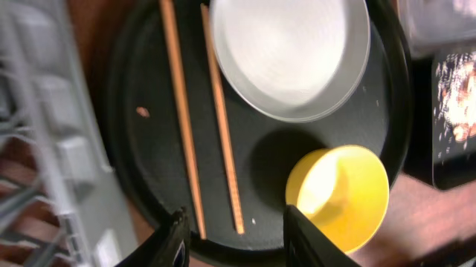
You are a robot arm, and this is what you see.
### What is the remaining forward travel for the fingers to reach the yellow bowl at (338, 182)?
17.8 centimeters.

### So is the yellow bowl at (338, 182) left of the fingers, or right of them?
Right.

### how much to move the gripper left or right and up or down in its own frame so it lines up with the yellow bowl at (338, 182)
12.7 centimeters right, 11.8 centimeters down.

